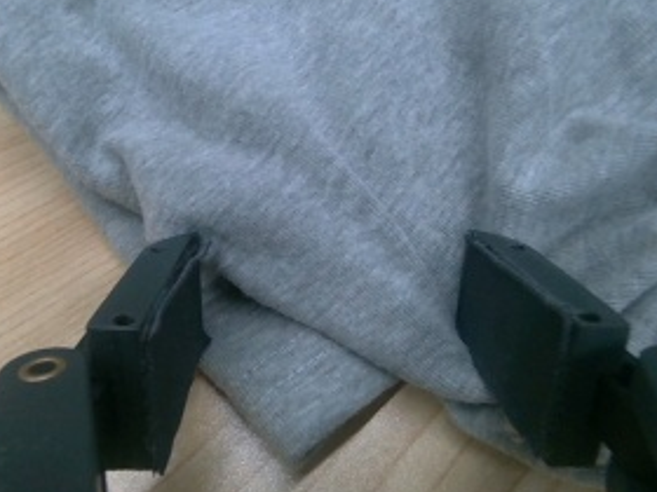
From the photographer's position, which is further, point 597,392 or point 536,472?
point 536,472

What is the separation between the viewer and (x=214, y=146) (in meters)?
0.093

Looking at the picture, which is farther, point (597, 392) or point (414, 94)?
point (414, 94)

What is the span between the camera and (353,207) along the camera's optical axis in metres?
0.092

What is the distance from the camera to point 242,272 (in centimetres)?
9.0

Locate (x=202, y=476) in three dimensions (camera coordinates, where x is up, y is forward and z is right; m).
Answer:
(-0.044, 0.094, -0.024)

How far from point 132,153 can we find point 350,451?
0.231 ft

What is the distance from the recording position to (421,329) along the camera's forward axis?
0.088 metres

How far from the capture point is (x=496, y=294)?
83 mm

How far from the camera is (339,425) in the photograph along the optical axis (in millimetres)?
99

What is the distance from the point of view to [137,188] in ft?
0.303

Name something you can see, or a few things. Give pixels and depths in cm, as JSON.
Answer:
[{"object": "garment", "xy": [390, 139], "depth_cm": 9.7}]

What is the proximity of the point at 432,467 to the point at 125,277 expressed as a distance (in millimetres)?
67

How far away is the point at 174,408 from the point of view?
75 mm

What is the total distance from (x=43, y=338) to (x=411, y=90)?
9.2 cm

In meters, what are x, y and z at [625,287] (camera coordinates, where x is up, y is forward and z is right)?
(-0.007, 0.090, 0.049)
